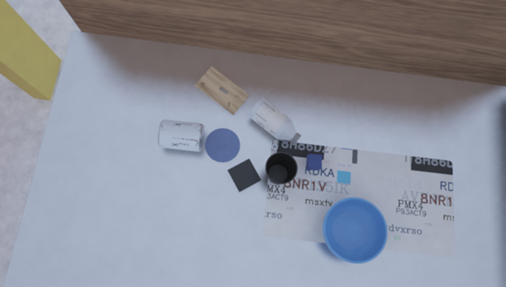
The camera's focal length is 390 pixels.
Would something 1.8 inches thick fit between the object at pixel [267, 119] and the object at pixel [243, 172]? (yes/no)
yes

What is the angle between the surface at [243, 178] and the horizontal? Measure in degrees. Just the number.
0

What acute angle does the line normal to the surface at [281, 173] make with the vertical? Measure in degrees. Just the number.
0

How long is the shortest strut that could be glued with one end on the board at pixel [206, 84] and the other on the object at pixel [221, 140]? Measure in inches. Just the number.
1.7

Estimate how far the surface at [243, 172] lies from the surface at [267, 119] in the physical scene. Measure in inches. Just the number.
6.0

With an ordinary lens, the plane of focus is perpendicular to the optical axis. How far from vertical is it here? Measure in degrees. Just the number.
75

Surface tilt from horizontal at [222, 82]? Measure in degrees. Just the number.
0

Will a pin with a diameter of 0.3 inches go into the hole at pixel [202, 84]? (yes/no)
yes

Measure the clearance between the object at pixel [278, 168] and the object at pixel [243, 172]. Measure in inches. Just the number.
0.7

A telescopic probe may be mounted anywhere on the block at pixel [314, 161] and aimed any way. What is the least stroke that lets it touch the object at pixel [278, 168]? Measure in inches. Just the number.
1.7

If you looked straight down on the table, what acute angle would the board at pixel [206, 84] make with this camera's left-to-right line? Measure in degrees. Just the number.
38

